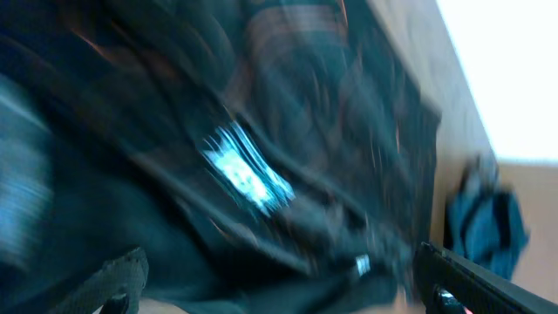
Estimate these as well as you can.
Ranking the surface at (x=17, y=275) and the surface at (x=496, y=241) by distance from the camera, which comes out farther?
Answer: surface at (x=496, y=241)
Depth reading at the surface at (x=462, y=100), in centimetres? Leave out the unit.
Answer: 58.6
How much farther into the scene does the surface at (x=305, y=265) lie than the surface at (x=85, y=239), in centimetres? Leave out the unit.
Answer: 12.0
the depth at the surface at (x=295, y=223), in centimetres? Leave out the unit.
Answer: 24.2
